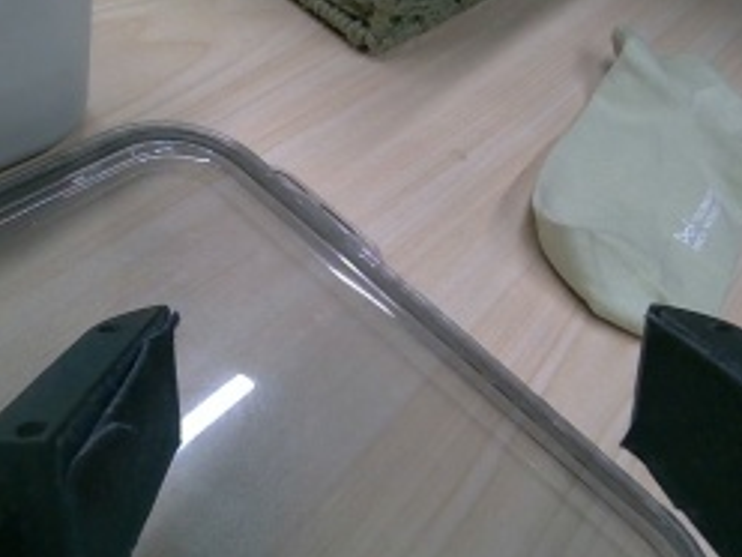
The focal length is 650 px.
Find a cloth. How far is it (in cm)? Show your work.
Location: (659, 169)
Edge pixels: (563, 141), (741, 239)
Span in pixels = sqrt((741 - 563)**2 + (239 - 141)**2) = 203 px
True span ~ 7.7 cm
Distance = focal length * true span / span in pixels = 650 * 7.7 / 203 = 24.7 cm
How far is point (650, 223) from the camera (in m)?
0.234
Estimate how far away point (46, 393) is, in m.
0.071
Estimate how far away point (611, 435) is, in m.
0.177
